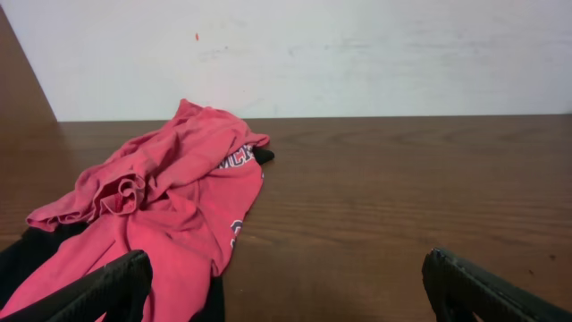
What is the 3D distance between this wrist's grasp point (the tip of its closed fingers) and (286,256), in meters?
0.22

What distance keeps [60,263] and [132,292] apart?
0.725 feet

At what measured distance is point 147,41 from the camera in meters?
0.56

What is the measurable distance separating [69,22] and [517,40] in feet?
2.75

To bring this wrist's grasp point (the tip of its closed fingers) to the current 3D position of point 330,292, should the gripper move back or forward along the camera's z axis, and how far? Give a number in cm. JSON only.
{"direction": "forward", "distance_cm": 17.6}

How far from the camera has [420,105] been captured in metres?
0.60

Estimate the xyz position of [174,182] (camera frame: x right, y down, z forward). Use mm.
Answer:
(-129, 24, 329)

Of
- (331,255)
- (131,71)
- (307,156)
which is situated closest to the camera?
(331,255)

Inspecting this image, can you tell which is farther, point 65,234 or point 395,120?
point 395,120

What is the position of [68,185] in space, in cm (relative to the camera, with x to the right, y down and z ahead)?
(-33.1, 3.6, 43.2)

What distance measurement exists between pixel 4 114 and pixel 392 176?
0.70 m

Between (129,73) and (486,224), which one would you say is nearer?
(486,224)

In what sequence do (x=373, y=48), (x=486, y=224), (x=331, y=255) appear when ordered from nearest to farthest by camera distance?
(x=331, y=255)
(x=486, y=224)
(x=373, y=48)

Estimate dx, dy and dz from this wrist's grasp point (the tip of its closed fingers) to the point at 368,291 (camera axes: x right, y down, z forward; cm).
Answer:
(7.6, 8.8, 17.5)

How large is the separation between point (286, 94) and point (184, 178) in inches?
12.64

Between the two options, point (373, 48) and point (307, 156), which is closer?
point (307, 156)

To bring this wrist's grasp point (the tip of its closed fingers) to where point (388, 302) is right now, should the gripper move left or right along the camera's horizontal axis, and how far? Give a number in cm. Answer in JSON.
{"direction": "right", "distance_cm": 9.1}

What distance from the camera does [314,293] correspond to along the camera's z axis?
10.61 inches

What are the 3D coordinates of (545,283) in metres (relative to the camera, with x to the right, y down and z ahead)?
(0.242, 0.115, 0.270)

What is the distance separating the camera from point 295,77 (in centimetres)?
58.0

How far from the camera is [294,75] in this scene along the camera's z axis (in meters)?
0.58

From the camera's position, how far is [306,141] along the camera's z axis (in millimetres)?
527

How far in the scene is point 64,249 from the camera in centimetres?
25.4

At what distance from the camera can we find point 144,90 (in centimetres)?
60.7

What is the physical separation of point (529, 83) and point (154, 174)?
0.69 m

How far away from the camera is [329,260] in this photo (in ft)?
0.99

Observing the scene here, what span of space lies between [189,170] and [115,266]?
29.9 cm
